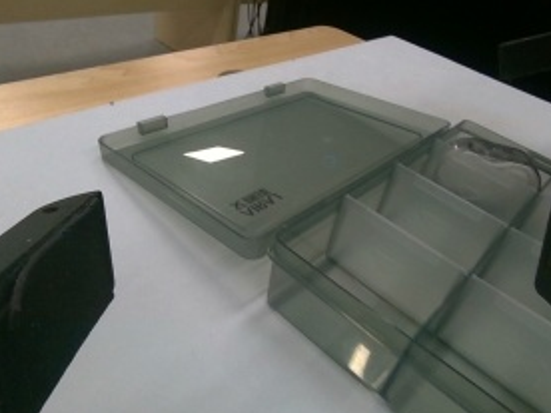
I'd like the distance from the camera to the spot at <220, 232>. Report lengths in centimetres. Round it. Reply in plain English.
Looks like 20 cm.

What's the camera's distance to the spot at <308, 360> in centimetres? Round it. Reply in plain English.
It's roughly 18 cm from the lens.

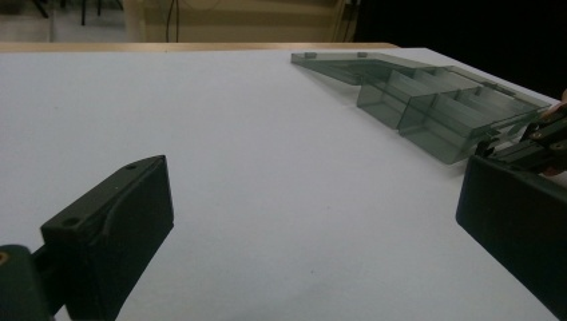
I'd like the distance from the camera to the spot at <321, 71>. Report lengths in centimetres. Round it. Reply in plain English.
Looks like 38 cm.

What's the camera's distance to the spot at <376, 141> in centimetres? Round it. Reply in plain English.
It's roughly 28 cm from the lens.

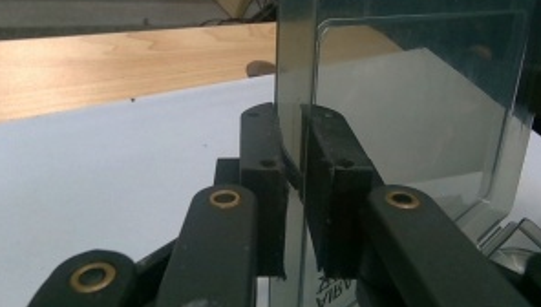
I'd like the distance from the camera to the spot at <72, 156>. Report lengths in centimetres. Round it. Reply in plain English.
Looks like 21 cm.

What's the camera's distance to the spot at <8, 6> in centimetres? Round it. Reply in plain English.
It's roughly 130 cm from the lens.

